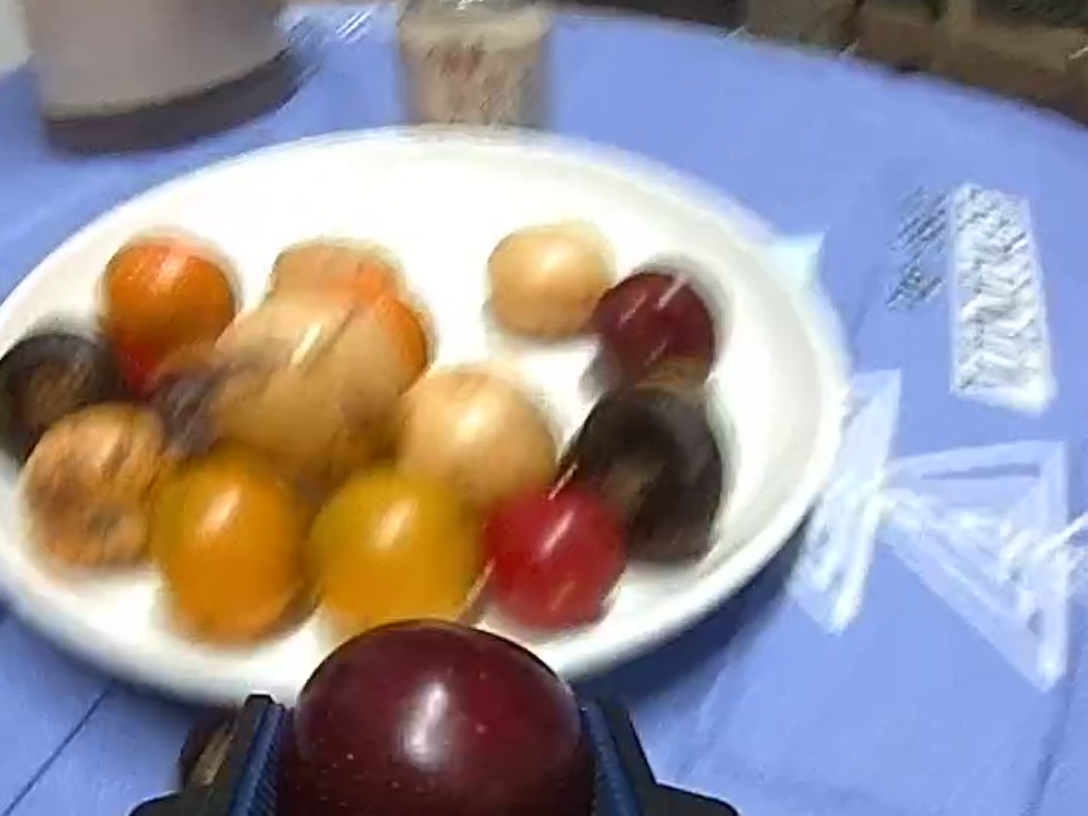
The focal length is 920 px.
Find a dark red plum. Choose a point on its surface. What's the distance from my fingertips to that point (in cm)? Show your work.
Where the fingertips would meet: at (438, 746), depth ≈ 12.9 cm
Dark red plum: at (437, 768), depth ≈ 9.8 cm
Forward = object depth - fingertip depth = 9.8 - 12.9 = -3.1 cm
Right of the fingertips ≈ 0.0 cm
Down from the fingertips ≈ -0.6 cm
Straight-line distance = √(forward² + right² + down²) = √((-3.1)² + 0.0² + (-0.6)²) = 3.2 cm
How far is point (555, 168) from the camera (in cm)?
33.0
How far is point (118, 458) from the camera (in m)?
0.203
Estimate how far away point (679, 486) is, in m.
0.200
